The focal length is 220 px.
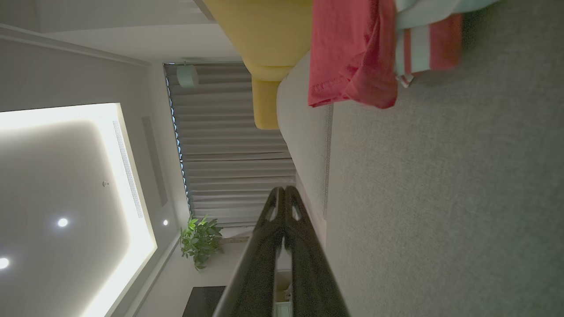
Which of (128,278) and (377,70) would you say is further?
(128,278)

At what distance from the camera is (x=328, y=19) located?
0.176m

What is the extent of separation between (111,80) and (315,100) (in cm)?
330.5

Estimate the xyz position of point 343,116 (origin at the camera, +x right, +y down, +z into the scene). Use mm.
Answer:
(88, -87, 314)

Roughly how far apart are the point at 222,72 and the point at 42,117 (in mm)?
2234

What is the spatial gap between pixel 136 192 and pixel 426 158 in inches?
142.94

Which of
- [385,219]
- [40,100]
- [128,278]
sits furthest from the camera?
[128,278]

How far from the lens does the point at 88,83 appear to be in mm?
2196

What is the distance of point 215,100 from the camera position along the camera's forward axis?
3.495 meters

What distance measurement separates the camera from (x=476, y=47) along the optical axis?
0.365ft

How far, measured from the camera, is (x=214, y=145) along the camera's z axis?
374.3 cm

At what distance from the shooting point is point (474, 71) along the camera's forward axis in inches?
4.45

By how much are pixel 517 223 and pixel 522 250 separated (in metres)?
0.012

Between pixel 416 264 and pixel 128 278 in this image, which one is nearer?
pixel 416 264

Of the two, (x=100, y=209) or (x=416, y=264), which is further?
(x=100, y=209)

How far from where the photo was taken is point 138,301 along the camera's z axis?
105.22 inches

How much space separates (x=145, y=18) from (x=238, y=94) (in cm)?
201.6

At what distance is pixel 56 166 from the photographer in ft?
6.583

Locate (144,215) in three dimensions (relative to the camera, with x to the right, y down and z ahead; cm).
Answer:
(-206.5, 58.9, 321.3)

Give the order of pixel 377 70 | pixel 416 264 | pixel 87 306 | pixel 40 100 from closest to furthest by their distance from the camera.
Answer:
pixel 377 70, pixel 416 264, pixel 40 100, pixel 87 306

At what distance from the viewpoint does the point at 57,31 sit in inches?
58.18

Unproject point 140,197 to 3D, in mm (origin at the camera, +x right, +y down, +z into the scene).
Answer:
(-2048, 307, 3098)

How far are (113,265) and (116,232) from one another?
0.413 metres
